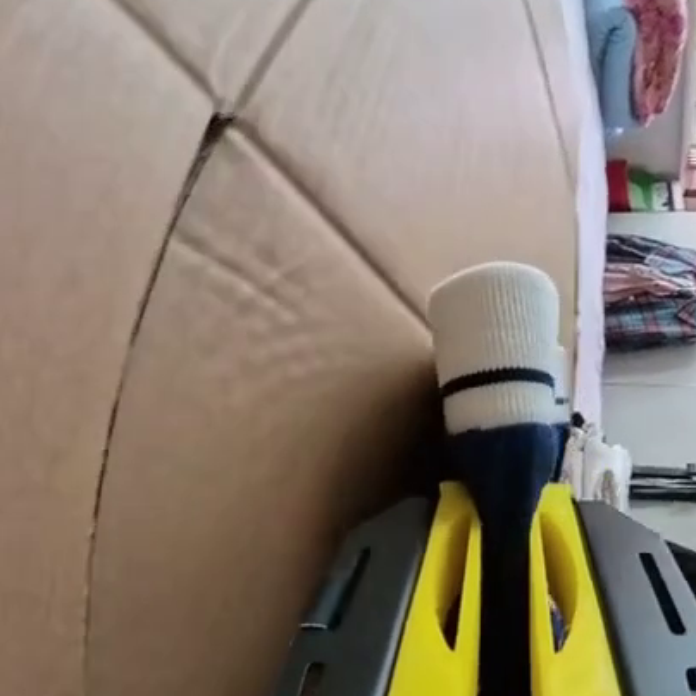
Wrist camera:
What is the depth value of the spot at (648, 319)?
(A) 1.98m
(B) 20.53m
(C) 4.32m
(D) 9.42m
A
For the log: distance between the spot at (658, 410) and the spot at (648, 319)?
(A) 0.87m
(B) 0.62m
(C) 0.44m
C
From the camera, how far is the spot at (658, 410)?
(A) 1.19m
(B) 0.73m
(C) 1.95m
C
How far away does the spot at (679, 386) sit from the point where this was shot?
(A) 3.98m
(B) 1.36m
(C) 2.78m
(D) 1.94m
D
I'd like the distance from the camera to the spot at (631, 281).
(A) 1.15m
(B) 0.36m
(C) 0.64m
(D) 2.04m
D
